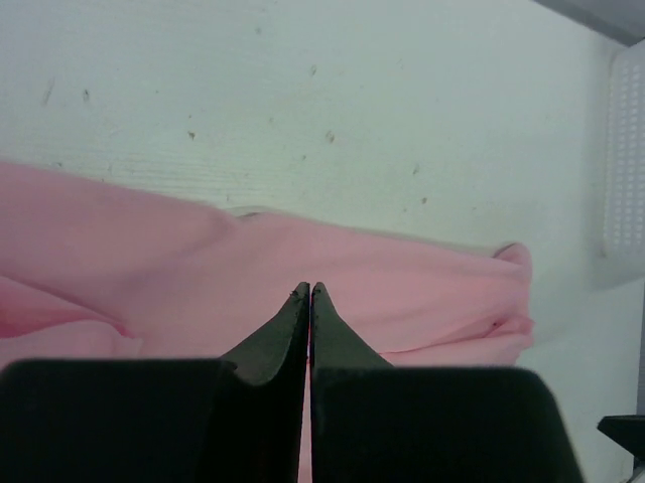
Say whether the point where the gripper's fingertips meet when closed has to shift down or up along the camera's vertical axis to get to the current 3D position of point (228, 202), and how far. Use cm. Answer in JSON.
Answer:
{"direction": "up", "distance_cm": 4.9}

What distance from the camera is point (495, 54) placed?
0.363 metres

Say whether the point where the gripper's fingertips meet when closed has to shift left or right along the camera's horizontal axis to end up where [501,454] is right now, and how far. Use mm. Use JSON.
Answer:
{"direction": "right", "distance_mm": 21}

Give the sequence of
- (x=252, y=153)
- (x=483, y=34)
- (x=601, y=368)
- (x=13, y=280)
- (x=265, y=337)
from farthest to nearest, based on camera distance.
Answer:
(x=601, y=368), (x=483, y=34), (x=252, y=153), (x=13, y=280), (x=265, y=337)

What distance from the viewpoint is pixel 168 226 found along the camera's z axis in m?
0.213

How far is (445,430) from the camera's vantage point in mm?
30

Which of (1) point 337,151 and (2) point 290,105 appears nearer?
(2) point 290,105

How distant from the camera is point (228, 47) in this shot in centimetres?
22.4

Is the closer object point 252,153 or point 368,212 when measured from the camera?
point 252,153

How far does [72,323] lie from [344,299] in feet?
0.548

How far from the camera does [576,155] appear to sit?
1.546 feet

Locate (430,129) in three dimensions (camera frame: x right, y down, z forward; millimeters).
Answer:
(84, -96, 324)

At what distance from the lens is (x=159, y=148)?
21.0 cm

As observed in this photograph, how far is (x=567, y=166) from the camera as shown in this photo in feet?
1.519

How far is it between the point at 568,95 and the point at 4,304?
540 millimetres

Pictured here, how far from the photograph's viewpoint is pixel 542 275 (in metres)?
0.454

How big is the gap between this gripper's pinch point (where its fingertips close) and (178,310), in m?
0.106

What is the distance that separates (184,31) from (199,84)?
0.027m

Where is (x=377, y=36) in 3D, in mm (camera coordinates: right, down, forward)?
(35, -151, 283)

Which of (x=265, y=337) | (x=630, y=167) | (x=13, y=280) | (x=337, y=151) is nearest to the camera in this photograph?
(x=265, y=337)

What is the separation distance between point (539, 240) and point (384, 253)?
0.790 feet

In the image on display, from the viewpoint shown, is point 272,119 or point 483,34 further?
point 483,34

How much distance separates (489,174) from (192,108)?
0.279 m

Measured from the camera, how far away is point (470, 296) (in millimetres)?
370

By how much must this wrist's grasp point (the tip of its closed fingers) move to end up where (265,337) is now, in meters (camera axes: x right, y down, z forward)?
(-0.007, -0.002, -0.054)

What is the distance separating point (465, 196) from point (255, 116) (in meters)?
0.210

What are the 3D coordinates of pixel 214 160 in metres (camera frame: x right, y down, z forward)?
(-0.067, -0.049, 0.227)
